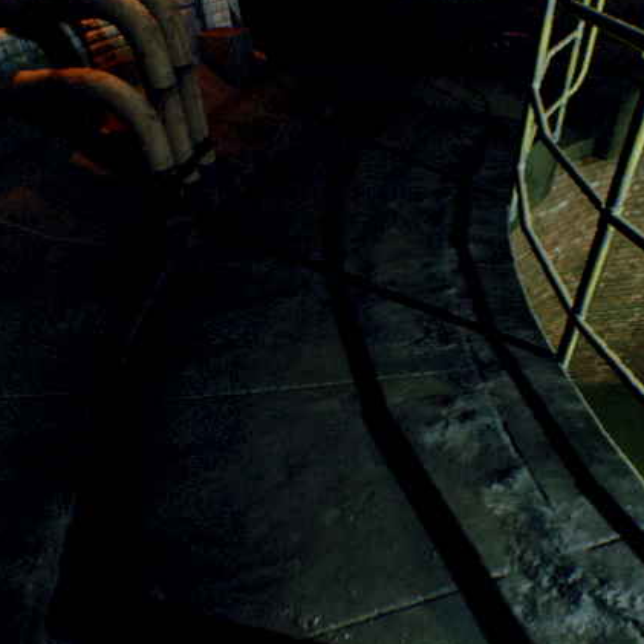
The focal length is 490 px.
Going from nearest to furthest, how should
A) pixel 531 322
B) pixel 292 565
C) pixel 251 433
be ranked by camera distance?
pixel 292 565 < pixel 251 433 < pixel 531 322

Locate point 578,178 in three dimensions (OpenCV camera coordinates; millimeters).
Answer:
(976, -546, 1878)

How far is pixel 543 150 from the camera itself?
162 inches

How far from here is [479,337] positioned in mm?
2281

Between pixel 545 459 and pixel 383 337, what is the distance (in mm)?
867

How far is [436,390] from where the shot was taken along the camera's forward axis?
2058mm

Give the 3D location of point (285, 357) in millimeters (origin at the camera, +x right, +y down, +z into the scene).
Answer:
(-172, 165, 2287)

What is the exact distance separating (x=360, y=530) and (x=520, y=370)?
988 mm

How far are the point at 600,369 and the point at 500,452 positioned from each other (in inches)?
292

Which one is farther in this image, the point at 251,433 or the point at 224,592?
the point at 251,433

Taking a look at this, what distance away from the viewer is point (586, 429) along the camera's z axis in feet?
6.11

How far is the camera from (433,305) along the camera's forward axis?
2483mm

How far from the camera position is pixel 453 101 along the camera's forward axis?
5406 millimetres

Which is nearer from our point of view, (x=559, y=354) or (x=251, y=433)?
(x=251, y=433)

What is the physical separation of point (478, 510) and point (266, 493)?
2.40ft

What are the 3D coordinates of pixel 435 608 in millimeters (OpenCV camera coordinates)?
(331, 837, 1439)

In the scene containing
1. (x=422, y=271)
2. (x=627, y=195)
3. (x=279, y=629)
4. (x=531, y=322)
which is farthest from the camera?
(x=627, y=195)

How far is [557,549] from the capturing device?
1.54 m

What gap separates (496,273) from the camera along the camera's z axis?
2643 mm

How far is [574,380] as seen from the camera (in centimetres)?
824

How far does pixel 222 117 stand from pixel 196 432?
11.3 ft

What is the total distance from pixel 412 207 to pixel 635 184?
427cm

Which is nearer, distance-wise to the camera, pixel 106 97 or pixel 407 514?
pixel 407 514
